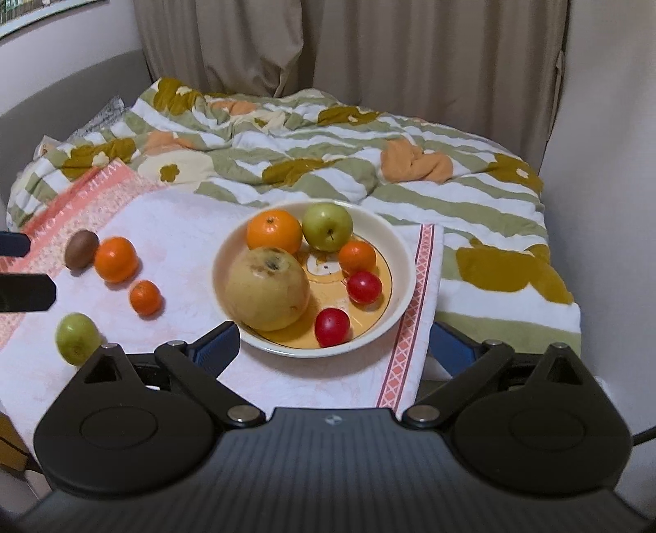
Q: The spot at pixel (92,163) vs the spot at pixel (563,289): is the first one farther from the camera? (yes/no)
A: yes
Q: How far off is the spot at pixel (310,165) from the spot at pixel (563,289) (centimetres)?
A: around 67.2 cm
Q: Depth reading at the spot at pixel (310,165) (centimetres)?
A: around 81.1 cm
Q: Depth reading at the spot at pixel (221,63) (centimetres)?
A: around 124.2 cm
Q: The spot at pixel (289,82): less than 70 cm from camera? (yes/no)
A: no
